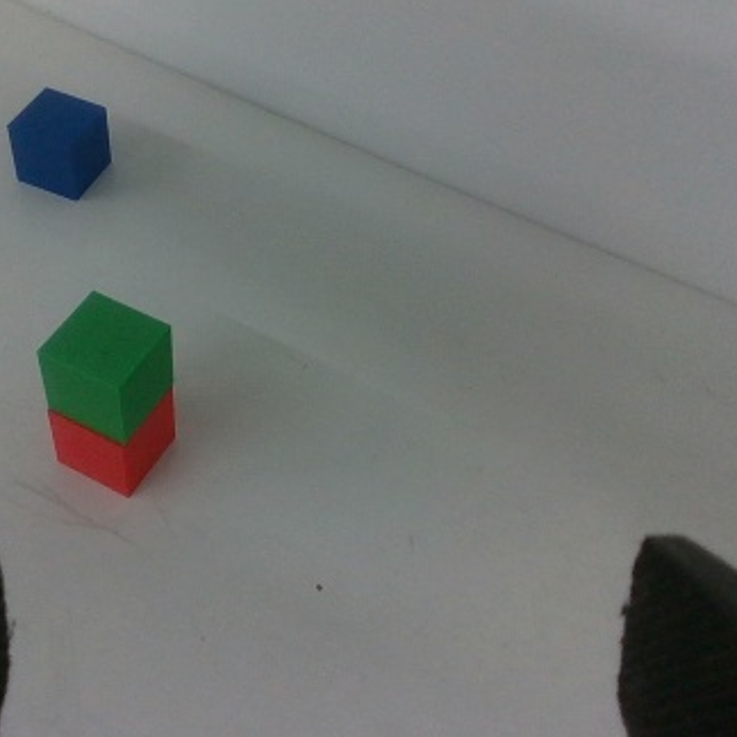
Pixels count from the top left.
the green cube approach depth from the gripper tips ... 382 mm
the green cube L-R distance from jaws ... 89 mm to the left
